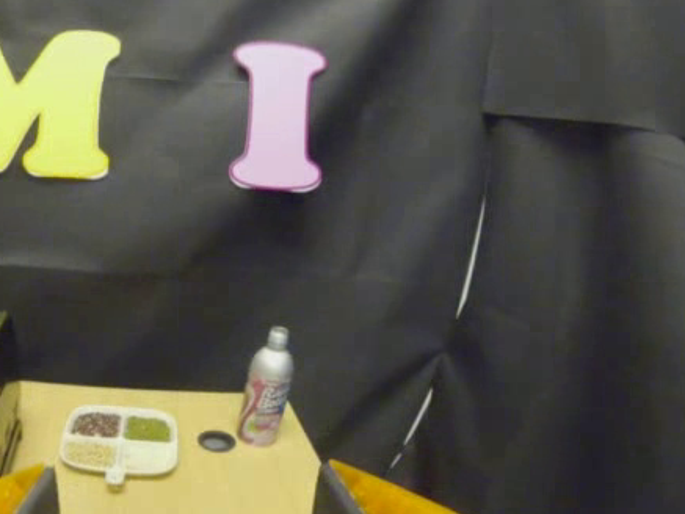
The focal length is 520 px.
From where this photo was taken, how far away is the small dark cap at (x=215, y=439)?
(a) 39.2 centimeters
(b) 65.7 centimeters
(b) 65.7 centimeters

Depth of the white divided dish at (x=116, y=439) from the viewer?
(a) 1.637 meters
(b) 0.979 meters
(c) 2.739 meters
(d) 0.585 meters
(d) 0.585 meters

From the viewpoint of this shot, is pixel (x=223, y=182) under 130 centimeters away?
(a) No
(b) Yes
(b) Yes

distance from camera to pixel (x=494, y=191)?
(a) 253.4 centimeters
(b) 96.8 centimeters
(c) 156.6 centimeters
(b) 96.8 centimeters

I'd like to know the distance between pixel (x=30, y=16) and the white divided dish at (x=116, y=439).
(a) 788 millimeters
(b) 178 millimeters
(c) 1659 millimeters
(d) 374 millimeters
(a) 788 millimeters

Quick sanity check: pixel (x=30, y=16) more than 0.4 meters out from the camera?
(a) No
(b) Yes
(b) Yes

